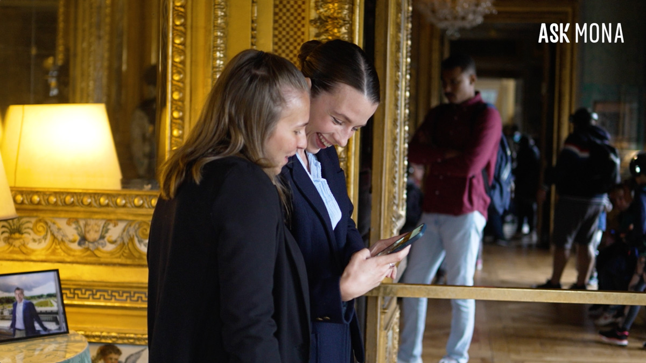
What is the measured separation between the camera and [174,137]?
7.88 feet

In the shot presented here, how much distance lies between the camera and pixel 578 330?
14.8 feet

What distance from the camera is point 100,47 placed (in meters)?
2.56

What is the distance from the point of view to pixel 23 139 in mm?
2482

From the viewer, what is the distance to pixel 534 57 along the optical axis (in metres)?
12.4

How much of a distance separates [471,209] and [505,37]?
8630mm

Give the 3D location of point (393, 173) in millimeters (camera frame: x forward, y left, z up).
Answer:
(2645, -286, 32)

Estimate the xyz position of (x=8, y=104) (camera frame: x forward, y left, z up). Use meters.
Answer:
(2.50, 1.20, 0.29)

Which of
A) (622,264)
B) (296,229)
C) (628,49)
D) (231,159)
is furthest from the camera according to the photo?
(628,49)

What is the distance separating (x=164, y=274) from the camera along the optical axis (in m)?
1.29

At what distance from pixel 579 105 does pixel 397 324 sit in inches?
242

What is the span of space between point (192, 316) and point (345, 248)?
53 cm

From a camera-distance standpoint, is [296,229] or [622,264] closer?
[296,229]

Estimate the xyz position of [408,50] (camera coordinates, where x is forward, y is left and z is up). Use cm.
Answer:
(305, -40, 61)

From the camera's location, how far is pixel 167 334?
1.28m

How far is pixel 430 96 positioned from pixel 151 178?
20.4 ft

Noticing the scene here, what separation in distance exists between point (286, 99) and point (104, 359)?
1.59m

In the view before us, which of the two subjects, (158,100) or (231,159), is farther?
(158,100)

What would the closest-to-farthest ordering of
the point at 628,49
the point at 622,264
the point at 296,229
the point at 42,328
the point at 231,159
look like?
the point at 231,159 → the point at 296,229 → the point at 42,328 → the point at 622,264 → the point at 628,49

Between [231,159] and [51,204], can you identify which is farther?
[51,204]

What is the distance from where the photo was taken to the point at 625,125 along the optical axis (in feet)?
27.0

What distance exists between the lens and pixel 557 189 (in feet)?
18.4

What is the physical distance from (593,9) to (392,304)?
21.8 feet
